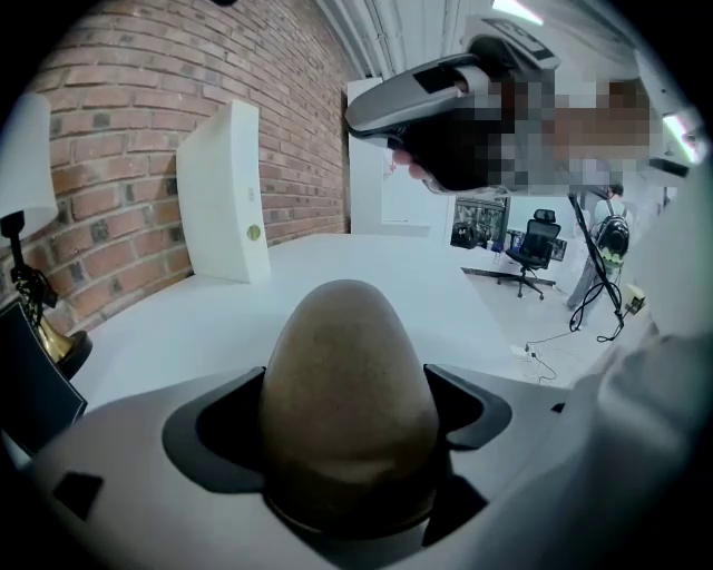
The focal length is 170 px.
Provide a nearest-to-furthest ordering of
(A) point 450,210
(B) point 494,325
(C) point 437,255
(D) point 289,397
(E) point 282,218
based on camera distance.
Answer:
(D) point 289,397
(B) point 494,325
(C) point 437,255
(E) point 282,218
(A) point 450,210

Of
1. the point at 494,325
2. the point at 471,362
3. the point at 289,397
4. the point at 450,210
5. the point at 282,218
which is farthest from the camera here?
the point at 450,210

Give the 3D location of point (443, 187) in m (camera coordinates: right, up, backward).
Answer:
(0.076, 0.084, -0.123)

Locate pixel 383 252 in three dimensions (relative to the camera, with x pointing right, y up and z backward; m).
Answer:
(0.078, 0.090, -0.457)

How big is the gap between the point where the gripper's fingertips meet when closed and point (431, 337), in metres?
0.07

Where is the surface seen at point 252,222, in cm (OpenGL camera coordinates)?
(-17.7, 10.7, -25.2)

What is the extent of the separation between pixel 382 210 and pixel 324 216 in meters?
0.44

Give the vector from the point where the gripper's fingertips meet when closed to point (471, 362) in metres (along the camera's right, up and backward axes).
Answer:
(0.089, -0.012, -0.007)

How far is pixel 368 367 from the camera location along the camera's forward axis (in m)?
0.07

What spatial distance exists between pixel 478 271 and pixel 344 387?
293.3 cm

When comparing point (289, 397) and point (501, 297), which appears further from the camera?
point (501, 297)

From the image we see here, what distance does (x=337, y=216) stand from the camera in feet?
3.78

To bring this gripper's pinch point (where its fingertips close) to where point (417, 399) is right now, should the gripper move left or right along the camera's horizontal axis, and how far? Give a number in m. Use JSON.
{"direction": "right", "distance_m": 0.019}

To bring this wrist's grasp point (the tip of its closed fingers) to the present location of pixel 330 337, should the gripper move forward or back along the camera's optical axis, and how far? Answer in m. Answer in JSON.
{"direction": "back", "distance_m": 0.030}

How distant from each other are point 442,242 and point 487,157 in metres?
2.48

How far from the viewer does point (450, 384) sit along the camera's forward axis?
0.216ft

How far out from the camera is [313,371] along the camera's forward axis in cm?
6.7

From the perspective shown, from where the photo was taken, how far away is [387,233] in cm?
121.2

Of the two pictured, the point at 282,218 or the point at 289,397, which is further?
the point at 282,218

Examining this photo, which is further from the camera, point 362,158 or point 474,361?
point 362,158

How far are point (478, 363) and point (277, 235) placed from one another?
716 mm

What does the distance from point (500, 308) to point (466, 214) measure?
1551 mm

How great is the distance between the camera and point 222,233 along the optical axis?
247 mm

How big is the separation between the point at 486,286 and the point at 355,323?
2610mm

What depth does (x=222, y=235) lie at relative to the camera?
0.817 ft

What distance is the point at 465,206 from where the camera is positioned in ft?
7.15

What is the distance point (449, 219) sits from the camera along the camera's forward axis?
81.59 inches
